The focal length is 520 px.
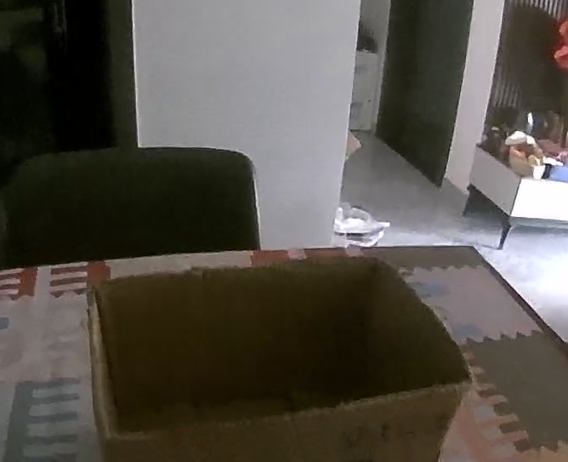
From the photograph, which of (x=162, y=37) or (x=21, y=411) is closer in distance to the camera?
(x=21, y=411)

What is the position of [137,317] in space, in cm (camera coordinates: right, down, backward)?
(-11.0, 6.4, -37.7)

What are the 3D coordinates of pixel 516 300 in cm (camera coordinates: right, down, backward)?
(32.9, 8.3, -68.3)

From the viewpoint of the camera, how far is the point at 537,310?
2.019 metres

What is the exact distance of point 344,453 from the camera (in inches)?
11.91

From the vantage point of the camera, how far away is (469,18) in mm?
2604

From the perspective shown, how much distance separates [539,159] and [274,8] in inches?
59.91

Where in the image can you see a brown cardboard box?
(276, 409)

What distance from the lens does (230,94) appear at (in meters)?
1.391

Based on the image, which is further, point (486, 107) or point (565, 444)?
point (486, 107)

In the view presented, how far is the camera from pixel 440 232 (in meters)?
2.505

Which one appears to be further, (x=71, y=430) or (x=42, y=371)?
(x=42, y=371)

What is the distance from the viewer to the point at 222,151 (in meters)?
0.758

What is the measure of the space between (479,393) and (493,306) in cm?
18.3

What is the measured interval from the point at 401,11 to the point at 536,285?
6.953 ft

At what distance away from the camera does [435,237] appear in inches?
96.83

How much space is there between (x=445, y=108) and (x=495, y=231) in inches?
33.37

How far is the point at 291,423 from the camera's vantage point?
271 mm
